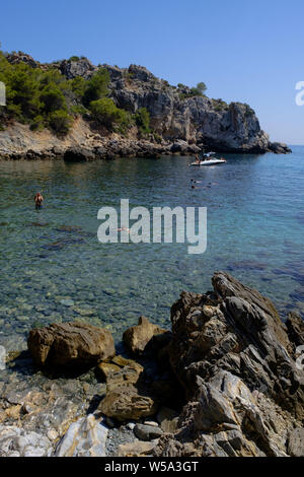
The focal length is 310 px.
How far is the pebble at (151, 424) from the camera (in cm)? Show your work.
Edges: (144, 422), (158, 425)
Physical size ≈ 28.2 cm
Apparent size = √((158 − 144)² + (425 − 422)²) = 14 px
Depth = focal length × physical size ÷ apparent size = 310 × 28.2 ÷ 14 = 624.4 cm
